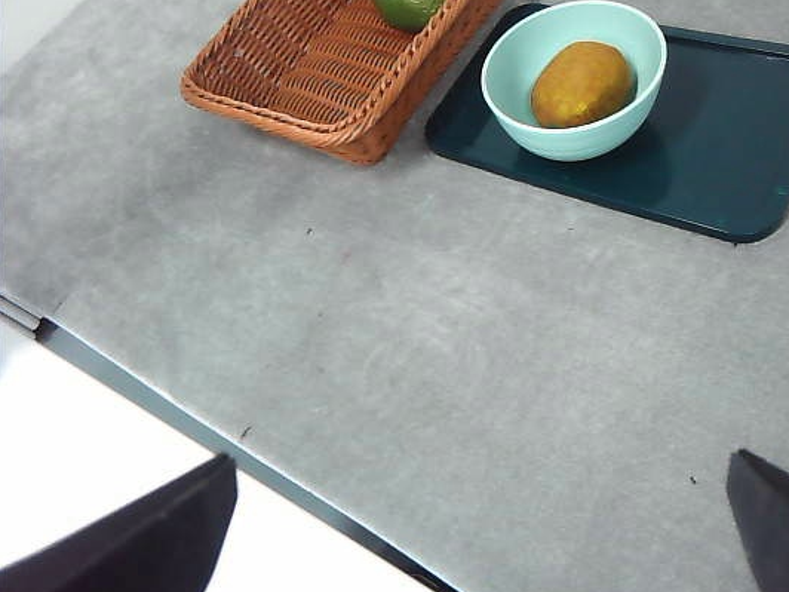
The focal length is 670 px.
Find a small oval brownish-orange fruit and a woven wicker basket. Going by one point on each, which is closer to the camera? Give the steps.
Small oval brownish-orange fruit: pixel (583, 82), depth: about 43.8 cm
Woven wicker basket: pixel (328, 70), depth: about 57.1 cm
Depths: 43.8 < 57.1
Closer to the camera: small oval brownish-orange fruit
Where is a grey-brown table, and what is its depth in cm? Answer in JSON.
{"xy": [441, 346], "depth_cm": 42.4}
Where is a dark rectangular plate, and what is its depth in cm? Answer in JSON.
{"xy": [736, 135], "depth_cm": 44.3}
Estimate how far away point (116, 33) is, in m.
0.702
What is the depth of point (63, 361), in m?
0.498
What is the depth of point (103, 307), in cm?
51.2
